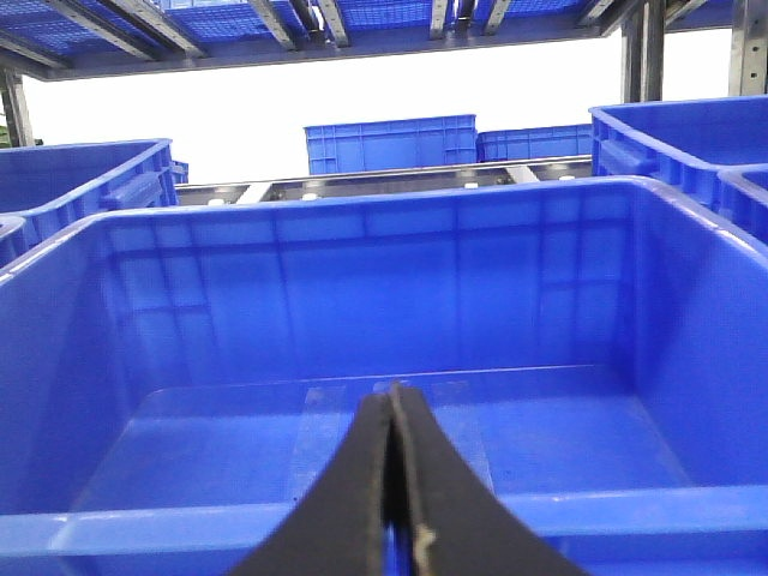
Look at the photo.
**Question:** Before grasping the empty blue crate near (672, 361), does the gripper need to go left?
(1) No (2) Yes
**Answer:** (1)

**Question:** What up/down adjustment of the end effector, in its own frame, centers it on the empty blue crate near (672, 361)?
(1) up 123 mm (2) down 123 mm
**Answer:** (2)

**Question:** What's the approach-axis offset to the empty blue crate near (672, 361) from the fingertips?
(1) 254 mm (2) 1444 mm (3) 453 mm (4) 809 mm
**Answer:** (1)

